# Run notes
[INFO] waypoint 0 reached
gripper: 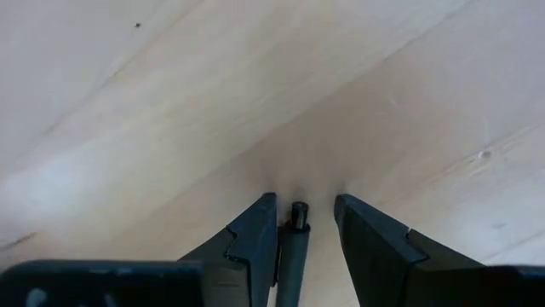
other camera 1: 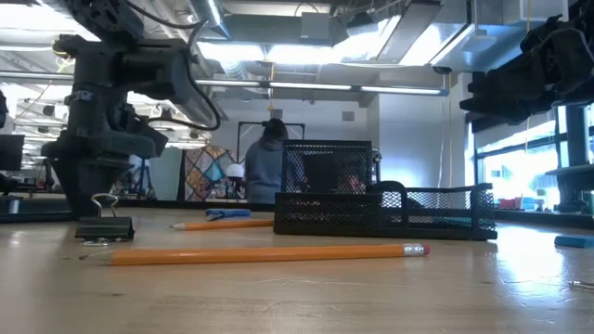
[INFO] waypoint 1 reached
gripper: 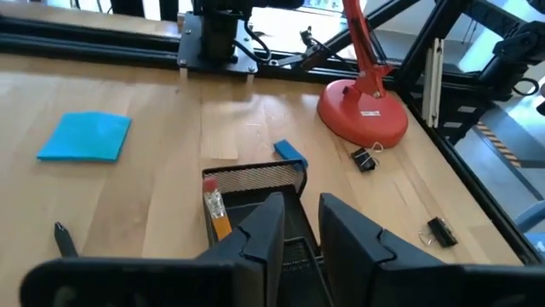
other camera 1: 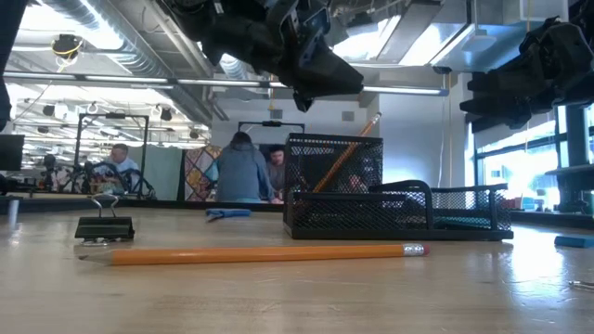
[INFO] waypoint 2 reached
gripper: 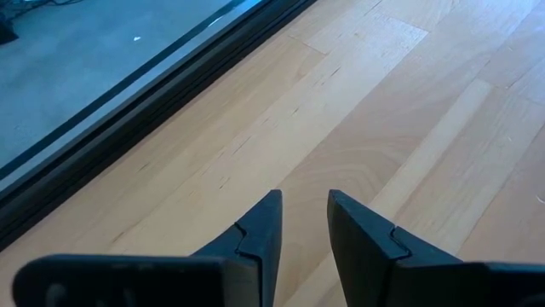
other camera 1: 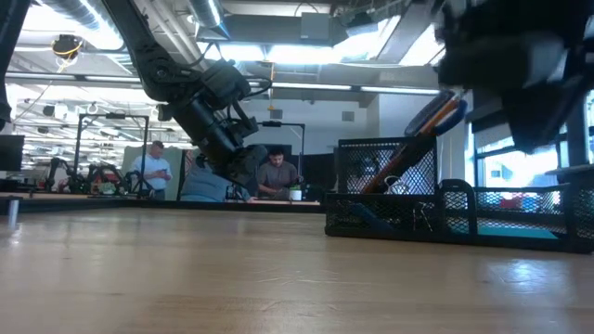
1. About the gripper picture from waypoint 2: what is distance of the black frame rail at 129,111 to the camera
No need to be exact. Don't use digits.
nineteen centimetres
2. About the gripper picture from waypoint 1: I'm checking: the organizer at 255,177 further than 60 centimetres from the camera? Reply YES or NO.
NO
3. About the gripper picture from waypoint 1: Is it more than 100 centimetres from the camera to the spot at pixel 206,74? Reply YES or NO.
NO
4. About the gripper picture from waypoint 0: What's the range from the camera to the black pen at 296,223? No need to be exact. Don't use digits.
ten centimetres
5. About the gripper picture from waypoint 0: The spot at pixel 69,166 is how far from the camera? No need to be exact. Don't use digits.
ten centimetres
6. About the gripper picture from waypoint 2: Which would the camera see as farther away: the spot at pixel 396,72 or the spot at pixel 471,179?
the spot at pixel 396,72
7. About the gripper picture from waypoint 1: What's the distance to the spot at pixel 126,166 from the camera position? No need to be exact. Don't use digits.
thirty centimetres
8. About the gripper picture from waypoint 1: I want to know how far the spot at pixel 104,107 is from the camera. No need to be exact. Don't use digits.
thirty-five centimetres
